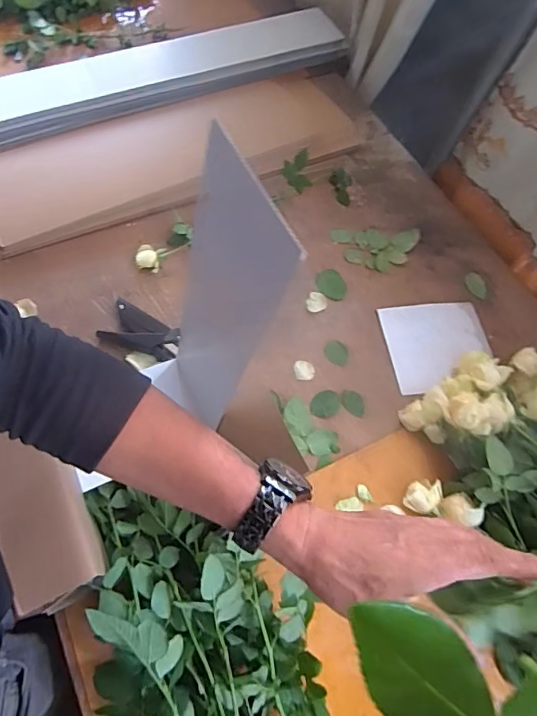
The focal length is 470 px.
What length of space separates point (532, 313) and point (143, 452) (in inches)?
32.51

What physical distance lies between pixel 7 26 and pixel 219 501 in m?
1.148

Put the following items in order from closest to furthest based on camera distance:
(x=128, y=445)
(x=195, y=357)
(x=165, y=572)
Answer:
(x=128, y=445)
(x=165, y=572)
(x=195, y=357)

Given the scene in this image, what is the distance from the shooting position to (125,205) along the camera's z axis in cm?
78.5

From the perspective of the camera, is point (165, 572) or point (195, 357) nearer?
point (165, 572)

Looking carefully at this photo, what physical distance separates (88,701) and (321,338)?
565mm

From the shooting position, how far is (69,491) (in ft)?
1.530

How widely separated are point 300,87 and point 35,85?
543 millimetres

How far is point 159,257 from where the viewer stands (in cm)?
78.4

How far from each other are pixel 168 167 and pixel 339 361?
0.462m

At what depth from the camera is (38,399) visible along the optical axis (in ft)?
0.981

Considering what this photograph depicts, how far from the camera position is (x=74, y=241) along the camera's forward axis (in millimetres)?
773

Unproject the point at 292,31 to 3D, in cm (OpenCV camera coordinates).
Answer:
(5.0, -72.7, 98.7)

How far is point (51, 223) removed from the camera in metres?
0.747

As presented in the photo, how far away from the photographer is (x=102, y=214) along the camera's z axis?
77.5 centimetres

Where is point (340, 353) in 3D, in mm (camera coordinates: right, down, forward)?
(111, -17, 790)

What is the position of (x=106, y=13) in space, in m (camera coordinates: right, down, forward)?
(-0.382, -0.812, 1.001)

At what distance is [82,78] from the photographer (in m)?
0.870

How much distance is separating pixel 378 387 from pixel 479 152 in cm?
48.9

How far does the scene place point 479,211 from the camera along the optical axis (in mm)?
932

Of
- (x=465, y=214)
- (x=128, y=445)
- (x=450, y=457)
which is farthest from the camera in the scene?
(x=465, y=214)

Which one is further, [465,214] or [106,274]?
[465,214]

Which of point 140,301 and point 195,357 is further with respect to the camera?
point 140,301
